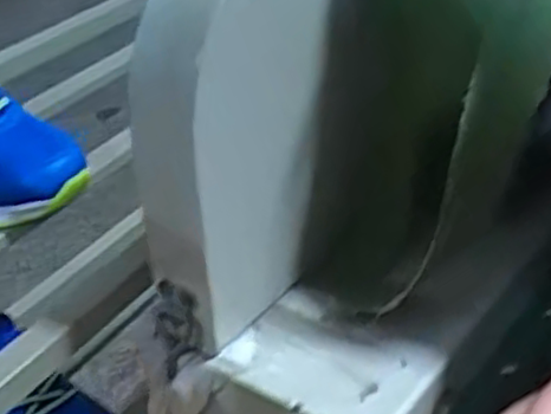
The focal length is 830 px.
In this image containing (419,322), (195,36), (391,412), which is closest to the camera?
(195,36)

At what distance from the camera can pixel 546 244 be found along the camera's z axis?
527 millimetres

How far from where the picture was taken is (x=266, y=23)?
391mm

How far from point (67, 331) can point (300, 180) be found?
0.150 metres

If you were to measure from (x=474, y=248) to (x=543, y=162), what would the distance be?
11.7cm

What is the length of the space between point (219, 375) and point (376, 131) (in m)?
0.168

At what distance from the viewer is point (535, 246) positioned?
510 millimetres

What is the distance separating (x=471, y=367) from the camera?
0.453 m

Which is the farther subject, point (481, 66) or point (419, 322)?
point (419, 322)

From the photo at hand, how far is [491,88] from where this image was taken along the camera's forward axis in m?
0.400

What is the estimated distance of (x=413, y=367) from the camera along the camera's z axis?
0.421 metres

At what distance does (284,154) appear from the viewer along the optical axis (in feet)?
1.461

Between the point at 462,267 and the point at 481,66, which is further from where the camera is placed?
the point at 462,267

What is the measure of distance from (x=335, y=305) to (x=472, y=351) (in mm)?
80

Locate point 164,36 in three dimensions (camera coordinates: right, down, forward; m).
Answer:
(-0.048, -0.074, 0.368)

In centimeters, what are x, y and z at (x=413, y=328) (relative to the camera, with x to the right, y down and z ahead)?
(7.5, 6.6, 44.2)

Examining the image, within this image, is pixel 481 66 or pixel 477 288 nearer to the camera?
pixel 481 66

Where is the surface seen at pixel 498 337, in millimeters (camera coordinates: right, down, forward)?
(131, 77, 478)

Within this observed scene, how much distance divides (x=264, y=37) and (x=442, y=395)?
20.7 cm

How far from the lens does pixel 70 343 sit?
41.6 cm

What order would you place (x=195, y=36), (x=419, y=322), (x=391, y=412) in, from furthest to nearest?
(x=419, y=322), (x=391, y=412), (x=195, y=36)

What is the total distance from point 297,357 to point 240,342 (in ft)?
0.110

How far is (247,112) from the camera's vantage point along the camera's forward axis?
0.409 metres
